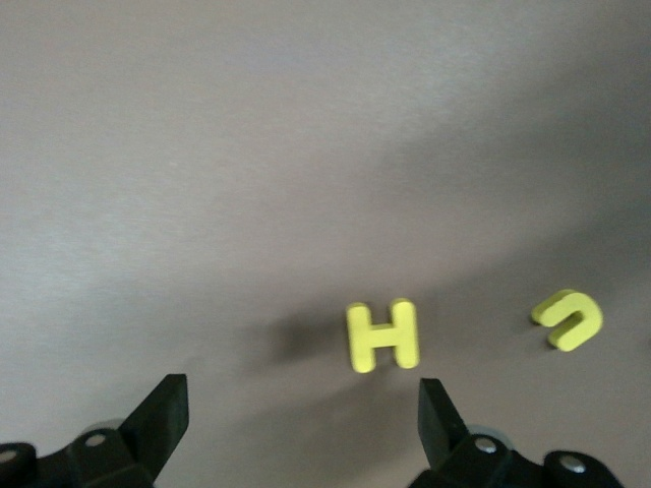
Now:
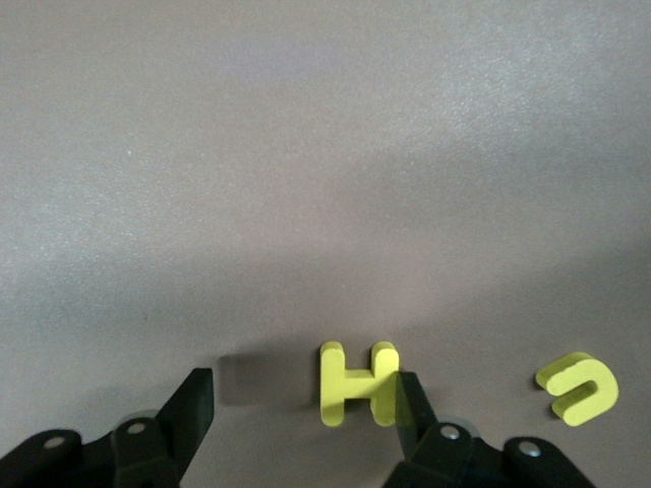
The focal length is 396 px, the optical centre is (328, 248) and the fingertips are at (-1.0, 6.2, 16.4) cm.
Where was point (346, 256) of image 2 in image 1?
[361, 229]
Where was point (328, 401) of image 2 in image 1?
[357, 351]
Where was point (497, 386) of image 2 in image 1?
[500, 326]
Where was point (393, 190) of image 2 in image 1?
[394, 170]
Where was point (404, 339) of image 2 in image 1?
[419, 294]
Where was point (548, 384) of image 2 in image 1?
[542, 318]
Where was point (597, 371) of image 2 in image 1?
[582, 302]
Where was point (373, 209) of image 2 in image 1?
[380, 188]
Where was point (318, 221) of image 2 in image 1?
[335, 202]
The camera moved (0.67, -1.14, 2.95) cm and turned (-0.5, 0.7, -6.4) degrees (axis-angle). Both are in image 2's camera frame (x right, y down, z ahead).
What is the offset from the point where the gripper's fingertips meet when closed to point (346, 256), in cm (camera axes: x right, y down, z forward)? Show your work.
Match in image 1: (361, 229)
Lens distortion: small
Corrected for the turn = (361, 229) rotated by (0.5, -0.7, 6.4) degrees = (358, 229)
Shift in y = 229 - 256 = -27 px
Pixels from centre = 229 - 248 = -19 px
Depth = (focal length * move down - pixels from centre * move ahead) / shift = (396 * (-1.14) - (-19) * 2.95) / (-27) = (-451.44 - (-56.05)) / (-27) = -395.39 / (-27) = 14.6 cm
Right of the camera = (x - centre x) * depth / focal length = (346 - 328) * 14.6 / 396 = 0.7 cm
Down from the camera = (y - centre y) * depth / focal length = (256 - 248) * 14.6 / 396 = 0.3 cm
From the fingertips = (right, down, depth) - fingertips = (0.7, 0.3, 14.6) - (-1.0, 6.2, 16.4) = (1.7, -5.9, -1.8) cm
Between the fingers? no
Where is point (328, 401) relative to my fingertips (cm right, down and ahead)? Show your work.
Match in image 1: (357, 351)
Lens distortion: small
Corrected for the turn = (357, 351) rotated by (0.5, -0.7, 6.4) degrees = (341, 350)
Shift in y = 350 - 401 = -51 px
Pixels from centre = 350 - 248 = 102 px
Depth = (focal length * move down - pixels from centre * move ahead) / shift = (396 * (-1.14) - 102 * 2.95) / (-51) = (-451.44 - 300.9) / (-51) = -752.34 / (-51) = 14.8 cm
Right of the camera = (x - centre x) * depth / focal length = (328 - 328) * 14.8 / 396 = 0.0 cm
Down from the camera = (y - centre y) * depth / focal length = (401 - 248) * 14.8 / 396 = 5.7 cm
From the fingertips = (right, down, depth) - fingertips = (0.0, 5.7, 14.8) - (-1.0, 6.2, 16.4) = (1.0, -0.5, -1.6) cm
Between the fingers? yes
